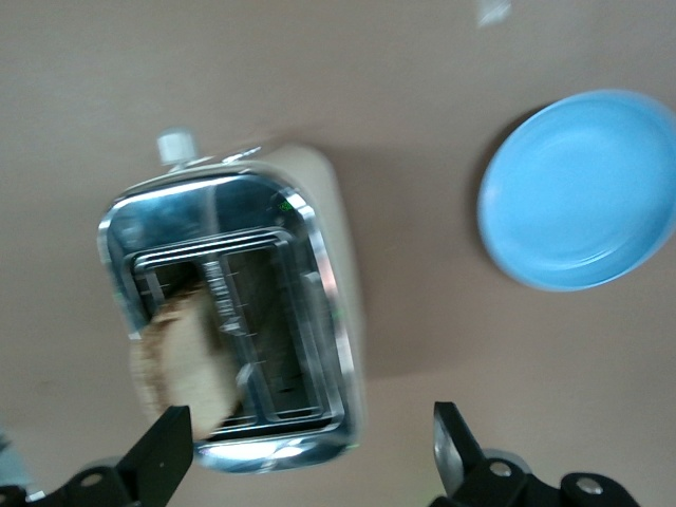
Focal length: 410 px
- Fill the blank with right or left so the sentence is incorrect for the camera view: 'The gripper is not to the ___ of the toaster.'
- Right.
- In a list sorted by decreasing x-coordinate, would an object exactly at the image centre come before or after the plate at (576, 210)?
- After.
